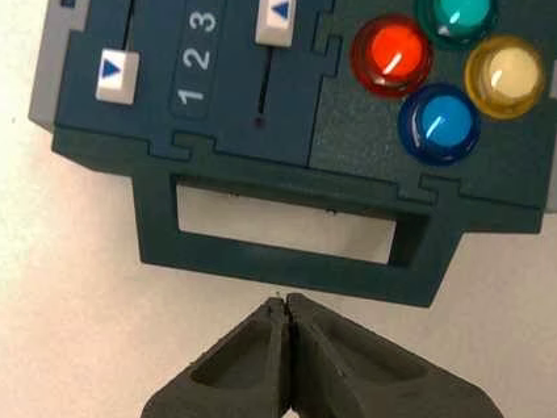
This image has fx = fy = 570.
sensor-to-box handle near (284,232) distance: 0.313 m.
depth of pixel (264,122): 0.226 m.
pixel (363,33) range from camera: 0.229 m.
pixel (218,115) observed depth: 0.223 m.
farther item, pixel (330,167) vs pixel (100,333): Pixel (100,333).
